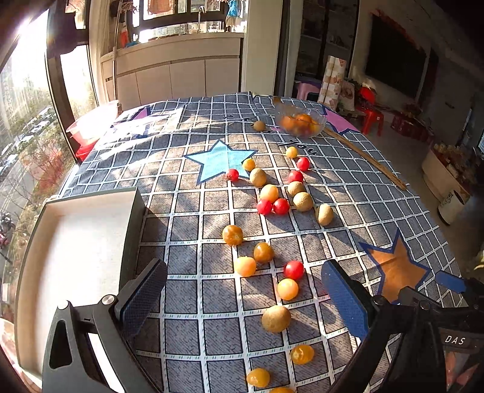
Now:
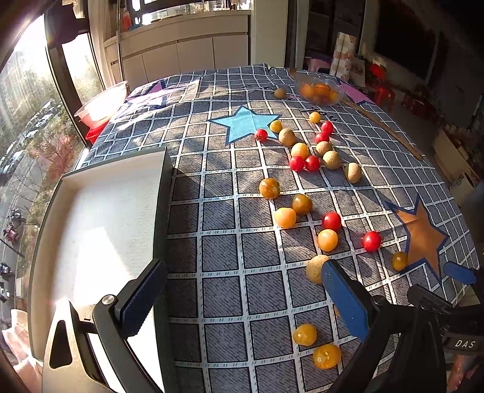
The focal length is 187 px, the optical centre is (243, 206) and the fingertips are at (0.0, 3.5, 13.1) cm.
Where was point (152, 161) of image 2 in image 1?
[124, 200]
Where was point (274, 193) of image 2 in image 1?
[237, 241]
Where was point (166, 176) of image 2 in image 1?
[137, 216]
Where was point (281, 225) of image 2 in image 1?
[242, 273]
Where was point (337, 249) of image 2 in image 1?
[298, 297]
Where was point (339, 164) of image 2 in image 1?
[310, 206]
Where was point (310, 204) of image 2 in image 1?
[273, 252]
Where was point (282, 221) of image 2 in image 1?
[241, 269]
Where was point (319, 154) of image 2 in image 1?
[290, 195]
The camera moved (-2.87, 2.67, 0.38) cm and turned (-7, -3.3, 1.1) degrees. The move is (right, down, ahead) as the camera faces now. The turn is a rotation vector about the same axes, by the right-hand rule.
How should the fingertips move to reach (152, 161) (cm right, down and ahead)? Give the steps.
Same point in image 1: (124, 200)
Lens distortion: too large to triangulate
Depth by eye ≈ 22.2 cm
Right of the camera ≈ -12.2 cm
Down from the camera ≈ -6.0 cm
Offset = (right, down, depth) - fingertips = (-12.2, -6.0, 22.2) - (0.0, 3.5, 13.1) = (-12.2, -9.5, 9.1) cm
Between the fingers? no
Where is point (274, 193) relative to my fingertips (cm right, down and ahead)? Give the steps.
Same point in image 1: (237, 241)
Lens distortion: small
With the camera's turn undone = (237, 241) rotated by (7, 3.3, -1.1) degrees = (248, 218)
Parallax in x = 248 - 274 = -26 px
Pixels from centre = 248 - 243 = 5 px
Depth = (focal length · move right - pixels from centre · move ahead) / parallax = (187 · (-2.87) - 5 · 0.38) / (-26) = (-536.69 - 1.9) / (-26) = -538.59 / (-26) = 20.7 cm
Right of the camera = (x - centre x) · depth / focal length = (274 - 243) · 20.7 / 187 = 3.4 cm
Down from the camera = (y - centre y) · depth / focal length = (193 - 206) · 20.7 / 187 = -1.4 cm
Offset = (right, down, depth) - fingertips = (3.4, -1.4, 20.7) - (0.0, 3.5, 13.1) = (3.4, -4.9, 7.6) cm
Between the fingers? no
